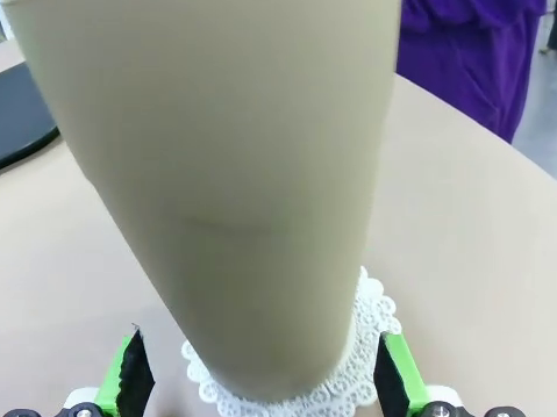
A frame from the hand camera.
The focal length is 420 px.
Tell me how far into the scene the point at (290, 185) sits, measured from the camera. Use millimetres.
The point at (290, 185) sits about 78 millimetres away.

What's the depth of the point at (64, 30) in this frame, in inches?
Roughly 2.2 inches.

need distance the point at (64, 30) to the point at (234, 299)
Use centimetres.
7.1 centimetres or so.

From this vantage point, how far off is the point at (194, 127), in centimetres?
About 6.7 centimetres from the camera.

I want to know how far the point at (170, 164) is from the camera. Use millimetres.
Close to 71 millimetres.

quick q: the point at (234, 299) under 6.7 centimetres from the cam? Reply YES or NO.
NO

